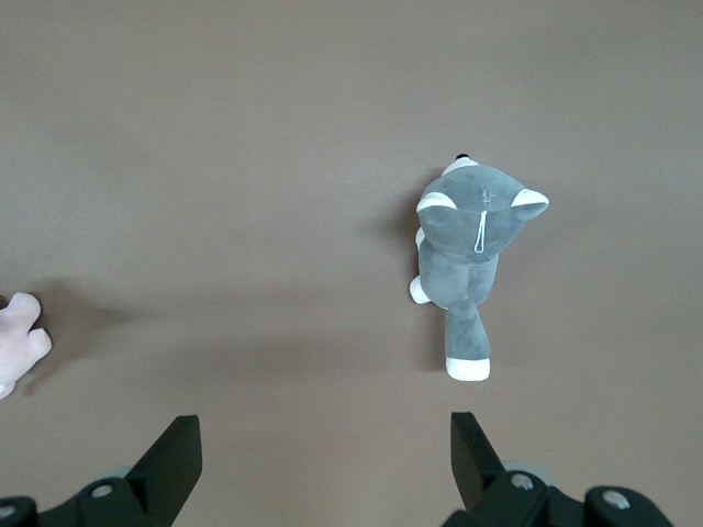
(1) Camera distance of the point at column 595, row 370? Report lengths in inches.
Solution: Around 25 inches
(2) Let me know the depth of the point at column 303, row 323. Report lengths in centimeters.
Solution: Around 61 centimeters
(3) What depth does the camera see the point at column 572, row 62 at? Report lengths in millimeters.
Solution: Around 589 millimeters
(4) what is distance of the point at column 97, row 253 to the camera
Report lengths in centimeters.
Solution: Around 60 centimeters
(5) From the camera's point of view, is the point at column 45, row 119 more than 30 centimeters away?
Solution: Yes
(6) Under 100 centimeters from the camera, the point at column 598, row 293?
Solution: Yes
